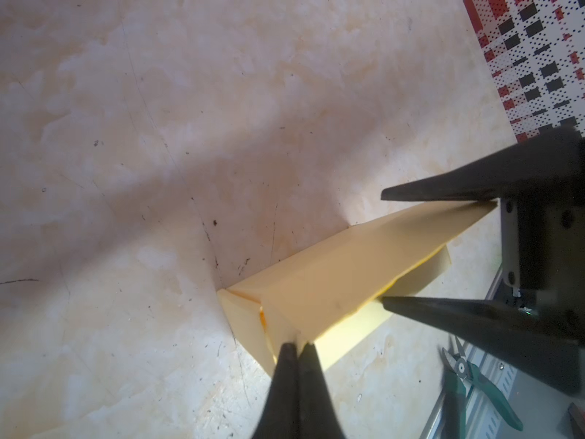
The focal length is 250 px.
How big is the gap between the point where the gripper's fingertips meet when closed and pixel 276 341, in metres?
0.026

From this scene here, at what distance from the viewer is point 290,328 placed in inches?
4.11

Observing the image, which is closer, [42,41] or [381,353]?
[42,41]

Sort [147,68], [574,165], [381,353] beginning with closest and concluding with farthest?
[574,165], [147,68], [381,353]

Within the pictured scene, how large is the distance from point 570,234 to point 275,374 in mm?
134

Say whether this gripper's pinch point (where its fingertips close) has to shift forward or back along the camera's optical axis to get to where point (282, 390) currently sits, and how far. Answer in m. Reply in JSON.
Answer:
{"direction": "back", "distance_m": 0.024}

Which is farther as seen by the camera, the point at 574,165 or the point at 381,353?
the point at 381,353

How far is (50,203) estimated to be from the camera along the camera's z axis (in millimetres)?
161

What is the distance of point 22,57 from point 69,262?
0.126 metres

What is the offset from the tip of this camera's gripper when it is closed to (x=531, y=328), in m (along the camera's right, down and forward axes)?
(0.103, -0.005, 0.012)

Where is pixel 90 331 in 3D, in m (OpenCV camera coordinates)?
(-0.131, 0.068, 0.165)

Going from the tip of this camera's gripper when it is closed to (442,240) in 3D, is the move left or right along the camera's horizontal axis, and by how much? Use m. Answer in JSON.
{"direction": "right", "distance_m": 0.078}

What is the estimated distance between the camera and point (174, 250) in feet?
0.627

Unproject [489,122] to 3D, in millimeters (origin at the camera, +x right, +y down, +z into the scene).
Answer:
(369, -170, 454)

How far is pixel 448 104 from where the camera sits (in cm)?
39.4

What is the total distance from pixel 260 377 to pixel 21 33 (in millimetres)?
284

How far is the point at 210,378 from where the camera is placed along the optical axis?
0.638ft

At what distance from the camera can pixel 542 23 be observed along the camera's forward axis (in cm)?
44.2

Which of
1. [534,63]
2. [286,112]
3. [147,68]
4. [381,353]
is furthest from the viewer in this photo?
[534,63]

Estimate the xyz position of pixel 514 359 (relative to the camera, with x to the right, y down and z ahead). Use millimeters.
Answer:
(95, 56, 104)

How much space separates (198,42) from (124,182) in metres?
0.130

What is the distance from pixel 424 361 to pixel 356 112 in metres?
0.300

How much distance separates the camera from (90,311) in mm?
165

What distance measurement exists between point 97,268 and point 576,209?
0.860 ft

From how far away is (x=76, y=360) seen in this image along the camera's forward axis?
0.525ft

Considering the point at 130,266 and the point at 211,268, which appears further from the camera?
the point at 211,268

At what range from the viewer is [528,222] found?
0.444 ft
